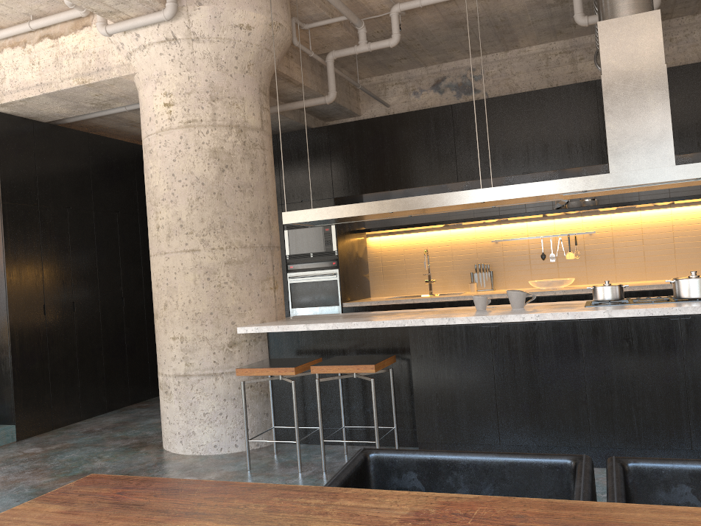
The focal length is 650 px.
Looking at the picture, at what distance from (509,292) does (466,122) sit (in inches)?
115

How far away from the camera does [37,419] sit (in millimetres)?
6105

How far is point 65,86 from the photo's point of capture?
5444 mm

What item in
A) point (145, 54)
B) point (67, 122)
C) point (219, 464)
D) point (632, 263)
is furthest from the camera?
point (632, 263)

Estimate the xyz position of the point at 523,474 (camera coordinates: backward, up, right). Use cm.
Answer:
(-187, -60, 49)

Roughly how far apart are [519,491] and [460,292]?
6.26m

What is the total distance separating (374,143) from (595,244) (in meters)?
2.77

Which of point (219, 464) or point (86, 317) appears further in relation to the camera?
point (86, 317)

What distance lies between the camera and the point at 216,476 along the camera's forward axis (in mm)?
4389

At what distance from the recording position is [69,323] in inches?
258

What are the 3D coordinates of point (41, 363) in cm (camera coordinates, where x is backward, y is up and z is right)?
(-620, -96, -295)

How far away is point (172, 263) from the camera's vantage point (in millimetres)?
5027

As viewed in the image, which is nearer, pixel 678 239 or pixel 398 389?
pixel 398 389

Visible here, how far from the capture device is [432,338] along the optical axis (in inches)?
171

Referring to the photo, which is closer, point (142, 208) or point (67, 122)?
point (67, 122)

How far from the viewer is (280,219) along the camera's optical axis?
7.81 m

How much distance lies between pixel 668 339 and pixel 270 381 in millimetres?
2675

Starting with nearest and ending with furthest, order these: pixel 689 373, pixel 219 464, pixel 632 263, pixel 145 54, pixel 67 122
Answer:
pixel 689 373, pixel 219 464, pixel 145 54, pixel 67 122, pixel 632 263

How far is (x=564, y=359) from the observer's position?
404 cm

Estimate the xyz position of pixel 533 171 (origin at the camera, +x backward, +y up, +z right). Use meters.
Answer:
(-6.74, 0.95, 1.88)

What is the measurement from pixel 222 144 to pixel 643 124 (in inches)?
117

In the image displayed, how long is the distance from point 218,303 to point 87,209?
2776mm

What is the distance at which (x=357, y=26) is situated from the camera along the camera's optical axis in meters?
6.01
